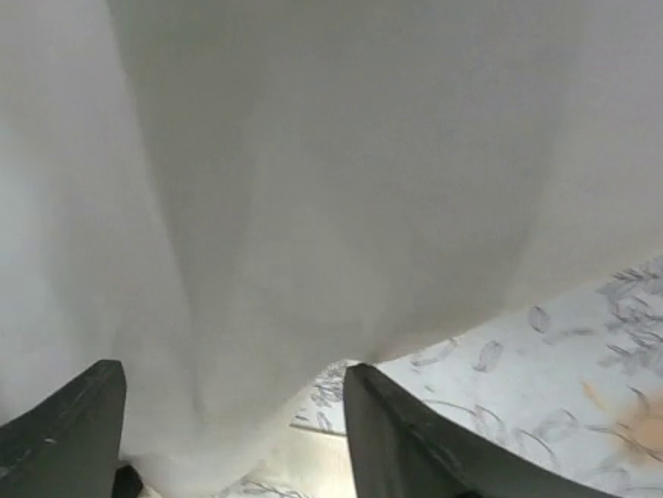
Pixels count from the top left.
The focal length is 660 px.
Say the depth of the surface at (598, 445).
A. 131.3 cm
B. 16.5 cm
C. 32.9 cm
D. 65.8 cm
B
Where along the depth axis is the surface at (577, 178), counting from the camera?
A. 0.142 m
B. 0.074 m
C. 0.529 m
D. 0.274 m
A
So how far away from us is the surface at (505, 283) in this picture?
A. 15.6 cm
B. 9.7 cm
A
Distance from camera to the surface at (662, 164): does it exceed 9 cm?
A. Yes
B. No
A
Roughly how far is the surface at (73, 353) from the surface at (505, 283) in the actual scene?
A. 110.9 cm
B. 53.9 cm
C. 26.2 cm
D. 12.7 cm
D
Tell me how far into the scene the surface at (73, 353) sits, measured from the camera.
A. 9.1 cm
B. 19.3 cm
B
